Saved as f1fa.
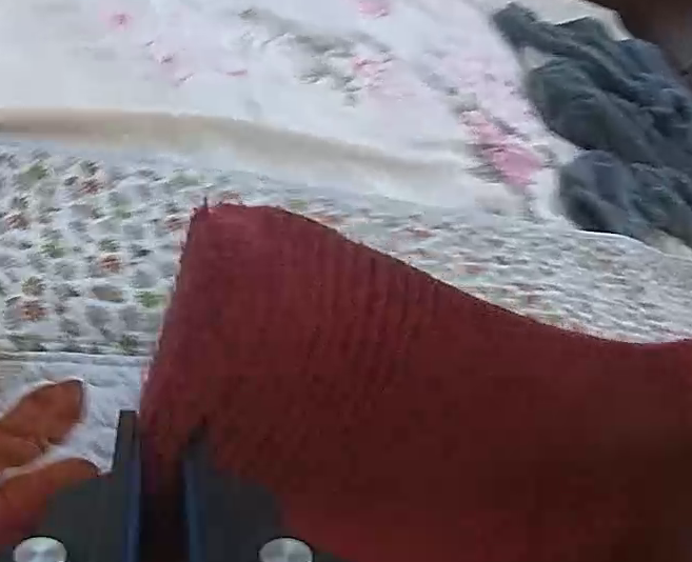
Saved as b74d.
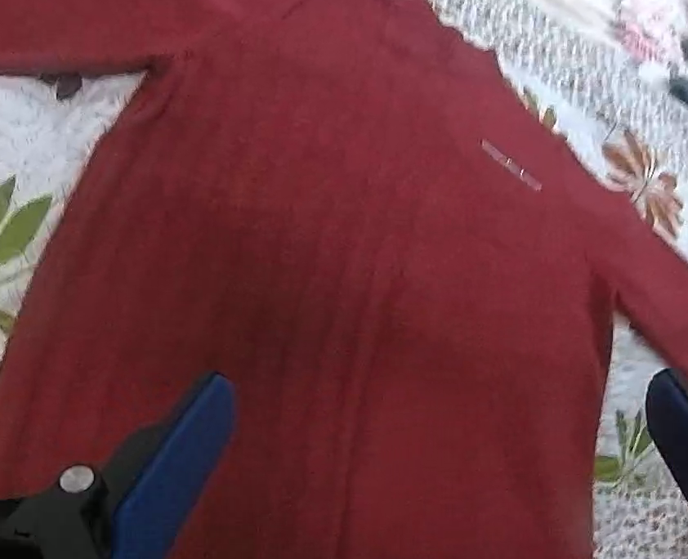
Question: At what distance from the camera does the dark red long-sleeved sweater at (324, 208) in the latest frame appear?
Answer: About 35.4 cm.

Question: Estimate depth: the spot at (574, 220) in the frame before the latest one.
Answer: About 75.7 cm.

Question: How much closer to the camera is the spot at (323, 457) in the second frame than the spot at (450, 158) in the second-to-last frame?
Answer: 37.9 cm.

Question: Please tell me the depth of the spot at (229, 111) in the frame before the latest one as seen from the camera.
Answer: About 51.1 cm.

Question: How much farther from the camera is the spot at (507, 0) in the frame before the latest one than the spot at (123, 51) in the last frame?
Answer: 86.9 cm.

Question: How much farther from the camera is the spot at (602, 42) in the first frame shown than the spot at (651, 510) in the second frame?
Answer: 63.5 cm.

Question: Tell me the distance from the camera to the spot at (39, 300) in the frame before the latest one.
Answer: About 30.5 cm.

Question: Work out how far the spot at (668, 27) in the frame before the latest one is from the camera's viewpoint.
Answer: About 140.2 cm.

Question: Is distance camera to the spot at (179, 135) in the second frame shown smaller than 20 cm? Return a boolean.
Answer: False

